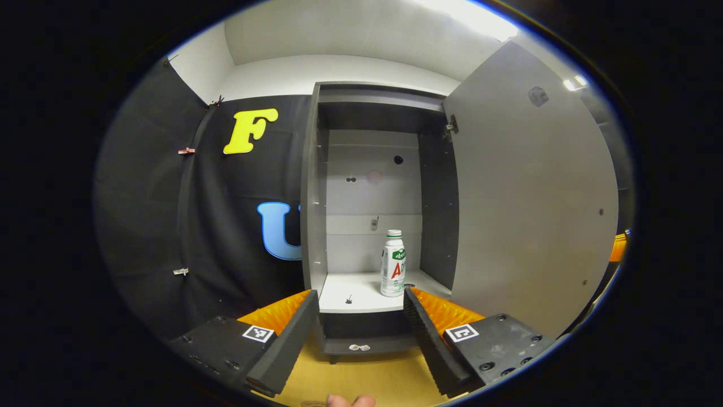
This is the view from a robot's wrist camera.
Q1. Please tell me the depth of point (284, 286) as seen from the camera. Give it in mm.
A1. 747 millimetres

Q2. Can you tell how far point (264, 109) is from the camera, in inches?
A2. 29.3 inches

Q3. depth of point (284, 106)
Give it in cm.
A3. 78.4 centimetres

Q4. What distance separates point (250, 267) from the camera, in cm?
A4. 70.5 centimetres

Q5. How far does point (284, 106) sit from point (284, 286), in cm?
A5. 106.6 centimetres

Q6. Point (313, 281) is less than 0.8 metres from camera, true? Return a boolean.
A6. true

